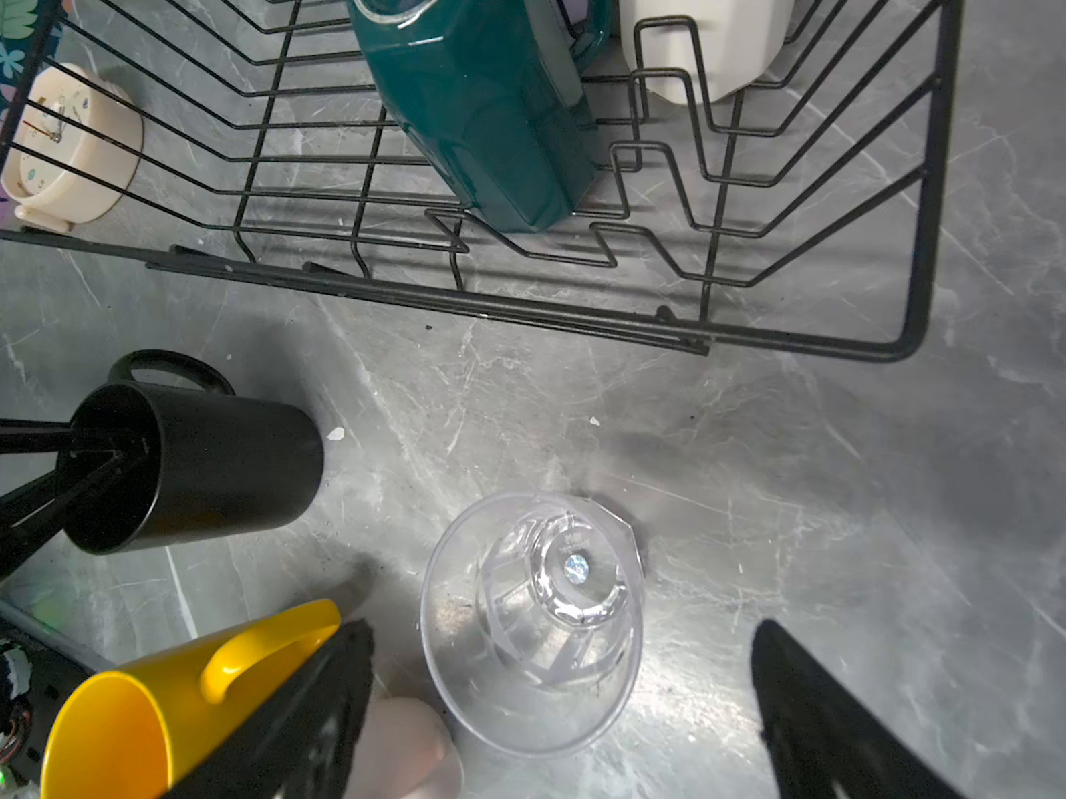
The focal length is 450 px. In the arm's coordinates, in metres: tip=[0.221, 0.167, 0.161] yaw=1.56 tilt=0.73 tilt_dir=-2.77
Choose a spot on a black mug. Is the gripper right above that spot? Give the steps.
Black mug: at (229, 471)
Spot straight below the gripper: (644, 546)
Error right in the picture ≈ -0.208 m
Error up in the picture ≈ 0.038 m
Picture right, in the arm's axes = (cos(yaw), sin(yaw)) = (cos(1.56), sin(1.56)) = (0.011, 1.000)
Picture up, in the arm's axes = (-sin(yaw), cos(yaw)) = (-1.000, 0.011)
Move = error right · picture right + error up · picture up = -0.208 · (0.011, 1.000) + 0.038 · (-1.000, 0.011) = (-0.040, -0.208) m
New position = tip + move = (0.221, 0.167) + (-0.040, -0.208) = (0.181, -0.041) m
Distance to move = √((-0.040)² + (-0.208)²) = 0.212 m
Lined up (within 0.02 m)? 0.212 ≥ 0.02, so no
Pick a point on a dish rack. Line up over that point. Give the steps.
Dish rack: at (283, 171)
Spot straight below the gripper: (644, 546)
Error right in the picture ≈ -0.267 m
Error up in the picture ≈ 0.257 m
Picture right, in the arm's axes = (cos(yaw), sin(yaw)) = (cos(1.56), sin(1.56)) = (0.011, 1.000)
Picture up, in the arm's axes = (-sin(yaw), cos(yaw)) = (-1.000, 0.011)
Move = error right · picture right + error up · picture up = -0.267 · (0.011, 1.000) + 0.257 · (-1.000, 0.011) = (-0.260, -0.264) m
New position = tip + move = (0.221, 0.167) + (-0.260, -0.264) = (-0.039, -0.097) m
Distance to move = √((-0.260)² + (-0.264)²) = 0.371 m
Lined up before moving (within 0.02 m)? 0.371 ≥ 0.02, so no
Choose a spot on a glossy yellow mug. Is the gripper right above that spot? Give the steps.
Glossy yellow mug: at (118, 727)
Spot straight below the gripper: (644, 546)
Error right in the picture ≈ -0.245 m
Error up in the picture ≈ -0.076 m
Picture right, in the arm's axes = (cos(yaw), sin(yaw)) = (cos(1.56), sin(1.56)) = (0.011, 1.000)
Picture up, in the arm's axes = (-sin(yaw), cos(yaw)) = (-1.000, 0.011)
Move = error right · picture right + error up · picture up = -0.245 · (0.011, 1.000) + (-0.076) · (-1.000, 0.011) = (0.073, -0.246) m
New position = tip + move = (0.221, 0.167) + (0.073, -0.246) = (0.294, -0.079) m
Distance to move = √(0.073² + (-0.246)²) = 0.257 m
Lined up (within 0.02 m)? 0.257 ≥ 0.02, so no
